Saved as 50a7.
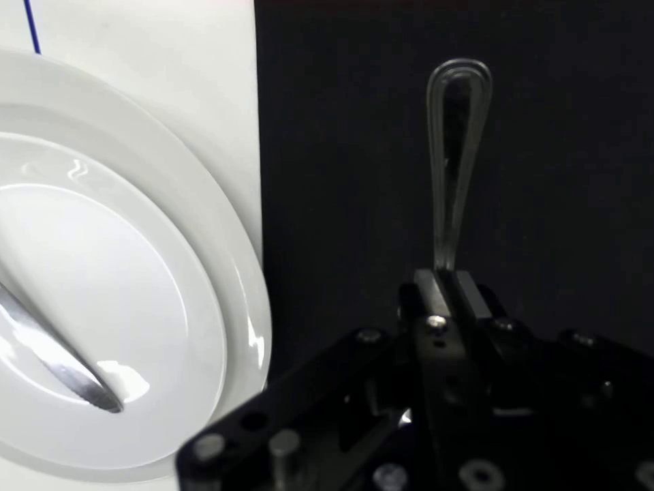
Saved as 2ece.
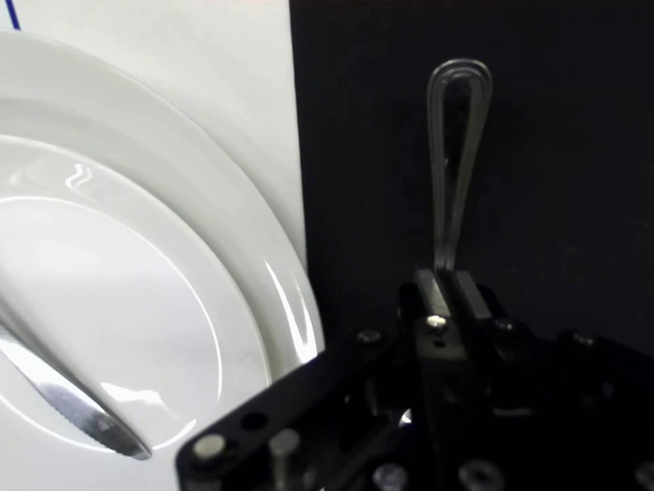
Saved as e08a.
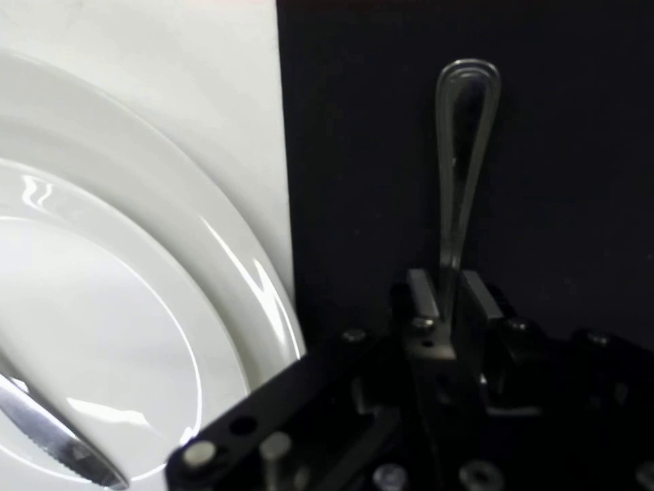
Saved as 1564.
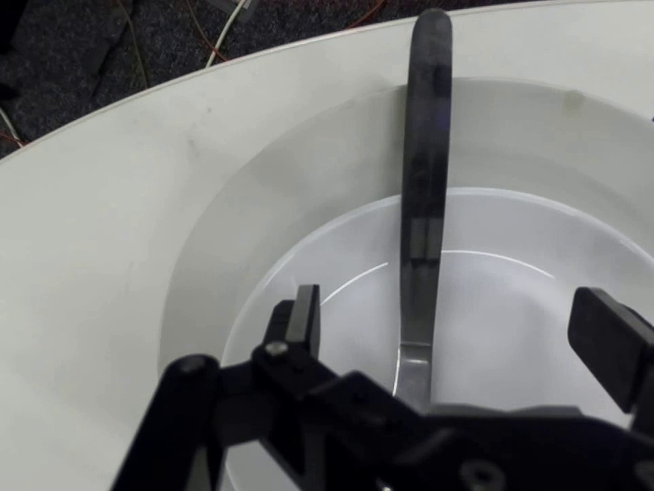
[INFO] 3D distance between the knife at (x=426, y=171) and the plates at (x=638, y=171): 7.1 cm
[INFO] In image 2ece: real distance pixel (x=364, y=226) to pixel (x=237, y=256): 5.1 cm
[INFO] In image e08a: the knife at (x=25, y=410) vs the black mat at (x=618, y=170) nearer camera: the black mat
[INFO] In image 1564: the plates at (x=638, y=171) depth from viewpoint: 16.2 cm
